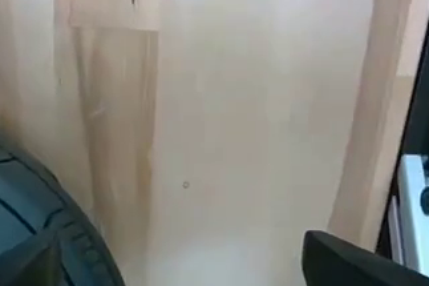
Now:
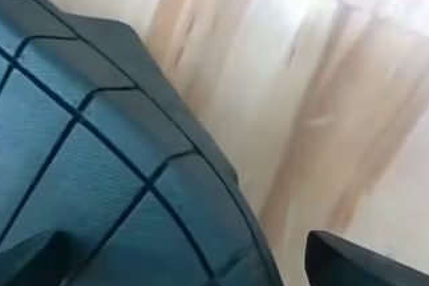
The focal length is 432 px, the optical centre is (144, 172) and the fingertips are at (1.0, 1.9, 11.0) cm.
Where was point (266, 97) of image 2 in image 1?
[57, 110]
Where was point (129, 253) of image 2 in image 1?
out of view
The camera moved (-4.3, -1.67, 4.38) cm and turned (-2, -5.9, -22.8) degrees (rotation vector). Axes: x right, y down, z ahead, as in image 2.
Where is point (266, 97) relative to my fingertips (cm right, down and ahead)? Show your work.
Match in image 1: (57, 110)
Lens distortion: small
Corrected for the turn = (57, 110) rotated by (2, 5.9, 22.8) degrees = (134, 76)
Disparity in x = 134 − 266 = -132 px
Pixels from centre = 134 − 144 = -10 px
Depth = (focal length × move right − pixels from centre × move ahead) / disparity = (432 × (-4.3) − (-10) × 4.38) / (-132) = (-1857.6 − (-43.8)) / (-132) = -1813.8 / (-132) = 13.7 cm
Right of the camera = (x − centre x) × depth / focal length = (266 − 144) × 13.7 / 432 = 3.9 cm
Down from the camera = (y − centre y) × depth / focal length = (97 − 172) × 13.7 / 432 = -2.4 cm
From the fingertips = (right, down, depth) − fingertips = (3.9, -2.4, 13.7) − (1.0, 1.9, 11.0) = (2.9, -4.3, 2.7) cm
Between the fingers? no
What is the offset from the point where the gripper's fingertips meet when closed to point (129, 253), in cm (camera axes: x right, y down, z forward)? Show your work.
Match in image 1: out of view, so can't triangulate
Depth ≈ 9.4 cm
Right of the camera = (x − centre x) × depth / focal length = (129 − 144) × 9.4 / 432 = -0.3 cm
Down from the camera = (y − centre y) × depth / focal length = (253 − 172) × 9.4 / 432 = 1.8 cm
From the fingertips = (right, down, depth) − fingertips = (-0.3, 1.8, 9.4) − (1.0, 1.9, 11.0) = (-1.3, -0.1, -1.6) cm
Between the fingers? yes
